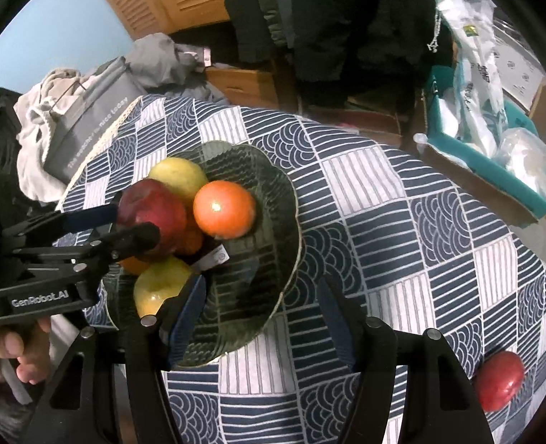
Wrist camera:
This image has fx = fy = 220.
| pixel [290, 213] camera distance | 19.2 centimeters |
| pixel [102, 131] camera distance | 39.3 centimeters |
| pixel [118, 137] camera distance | 36.7 centimeters |
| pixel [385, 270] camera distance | 17.8 centimeters |
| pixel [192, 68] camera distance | 63.5 centimeters |
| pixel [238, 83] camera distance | 70.0 centimeters |
